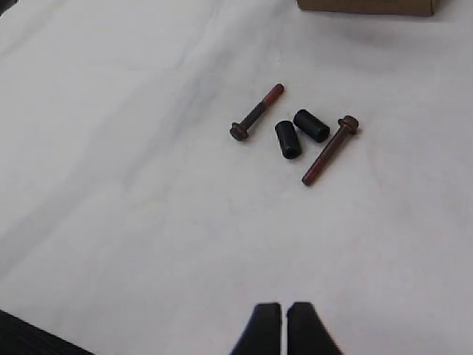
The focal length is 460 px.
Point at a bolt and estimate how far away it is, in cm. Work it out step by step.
Pixel: (238, 130)
Opposite edges: (233, 136), (284, 86)
Size in pixels = √((284 − 233)² + (136 − 86)²) = 71 px
Physical size ≈ 7.6 cm
Distance from the camera = focal length × physical size / size in pixels = 460 × 7.6 / 71 = 49.2 cm
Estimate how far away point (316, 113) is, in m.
0.45
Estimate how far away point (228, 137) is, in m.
0.47
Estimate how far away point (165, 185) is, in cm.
46.7
